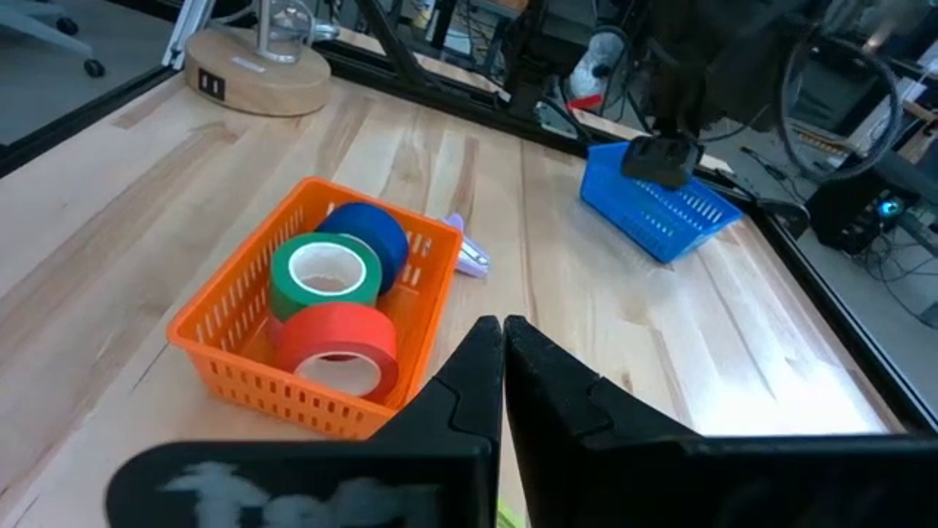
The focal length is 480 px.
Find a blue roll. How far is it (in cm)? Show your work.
Location: (359, 220)
Endpoints: (338, 208), (401, 269)
Size in the image = sqrt((401 - 338)^2 + (269 - 208)^2) = 88 px
True size ≈ 5.5 cm
Distance from the camera = focal length * true size / size in the image = 480 * 5.5 / 88 = 30.0 cm
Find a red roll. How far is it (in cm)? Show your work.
Location: (337, 329)
Endpoints: (282, 332), (396, 359)
Size in the image = sqrt((396 - 282)^2 + (359 - 332)^2) = 117 px
True size ≈ 5.7 cm
Distance from the camera = focal length * true size / size in the image = 480 * 5.7 / 117 = 23.4 cm
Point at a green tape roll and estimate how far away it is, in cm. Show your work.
Location: (324, 264)
Endpoints: (271, 281), (379, 262)
Size in the image = sqrt((379 - 271)^2 + (281 - 262)^2) = 110 px
True size ≈ 6.2 cm
Distance from the camera = focal length * true size / size in the image = 480 * 6.2 / 110 = 27.1 cm
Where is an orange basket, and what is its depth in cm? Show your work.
Location: (216, 327)
Endpoints: (218, 270), (432, 344)
Size in the image = sqrt((432 - 218)^2 + (344 - 270)^2) = 226 px
True size ≈ 11.2 cm
Distance from the camera = focal length * true size / size in the image = 480 * 11.2 / 226 = 23.8 cm
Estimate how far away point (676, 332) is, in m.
0.412
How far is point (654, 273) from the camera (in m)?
0.474
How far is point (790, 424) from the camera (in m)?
0.370
